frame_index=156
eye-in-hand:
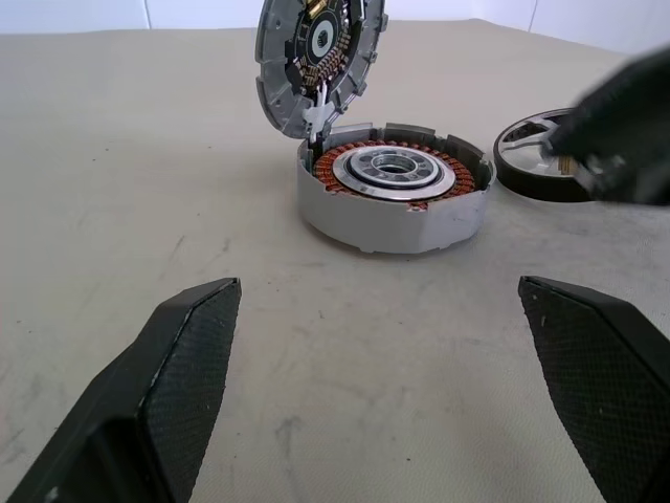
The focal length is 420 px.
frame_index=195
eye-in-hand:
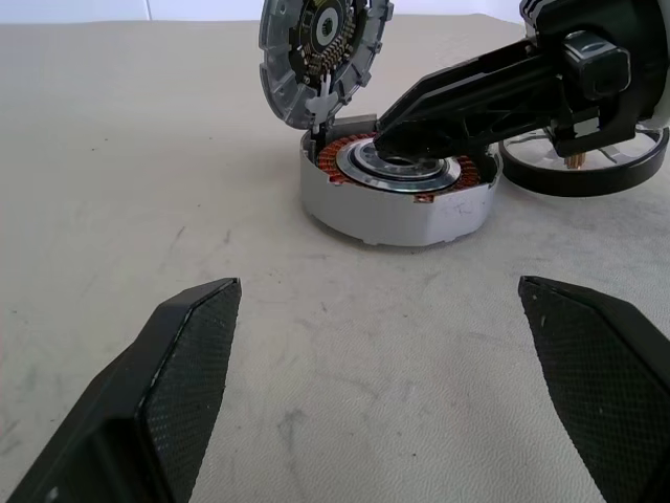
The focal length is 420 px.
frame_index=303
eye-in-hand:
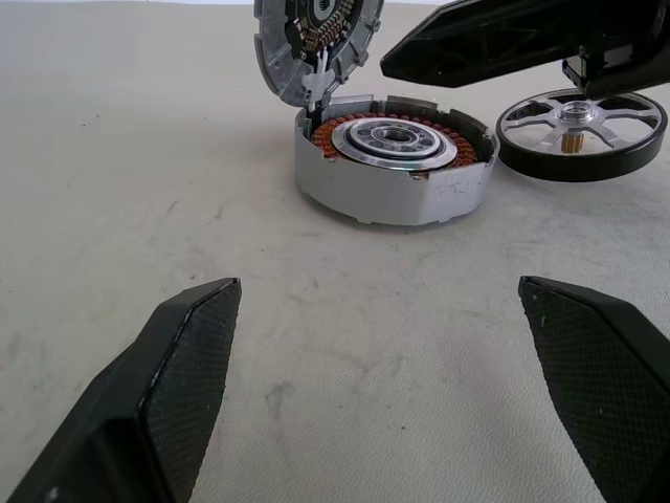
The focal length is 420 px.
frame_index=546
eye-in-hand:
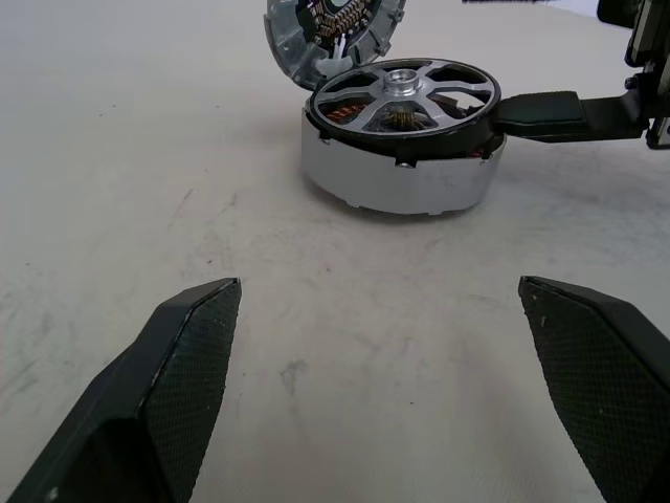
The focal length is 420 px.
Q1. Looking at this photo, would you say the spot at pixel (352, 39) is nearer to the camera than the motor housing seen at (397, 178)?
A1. nope

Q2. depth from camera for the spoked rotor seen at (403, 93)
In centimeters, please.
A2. about 18.2 cm

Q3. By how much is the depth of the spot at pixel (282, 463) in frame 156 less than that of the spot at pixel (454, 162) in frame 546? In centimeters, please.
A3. 6.0 cm

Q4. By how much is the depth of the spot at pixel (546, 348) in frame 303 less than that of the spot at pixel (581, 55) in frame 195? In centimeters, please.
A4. 4.0 cm

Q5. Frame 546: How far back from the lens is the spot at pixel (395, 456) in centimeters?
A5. about 10.3 cm

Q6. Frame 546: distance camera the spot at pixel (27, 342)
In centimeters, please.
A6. about 12.5 cm

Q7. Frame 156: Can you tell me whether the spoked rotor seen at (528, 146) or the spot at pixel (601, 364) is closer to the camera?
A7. the spot at pixel (601, 364)

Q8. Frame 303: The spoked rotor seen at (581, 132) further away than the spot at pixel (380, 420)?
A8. yep

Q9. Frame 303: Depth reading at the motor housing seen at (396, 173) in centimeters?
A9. about 16.3 cm

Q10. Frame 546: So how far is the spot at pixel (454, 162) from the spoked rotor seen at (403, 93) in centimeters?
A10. about 4.1 cm

